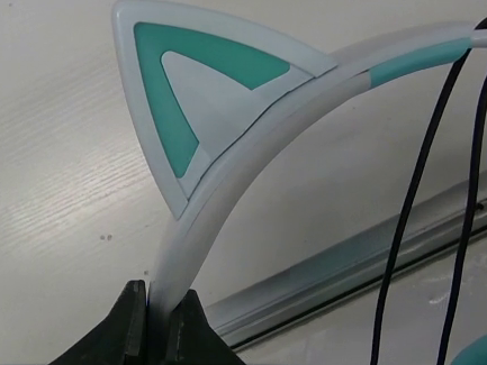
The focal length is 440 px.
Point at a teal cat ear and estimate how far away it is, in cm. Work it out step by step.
Pixel: (203, 71)
Edges: (121, 1), (246, 129)
Span in pixels = √((246 - 121)² + (129 - 1)²) = 179 px
Physical span ≈ 3.9 cm
Distance = focal length · physical span / span in pixels = 440 · 3.9 / 179 = 9.6 cm
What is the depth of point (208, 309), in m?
0.339
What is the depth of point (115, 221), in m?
0.332
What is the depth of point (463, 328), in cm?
32.5
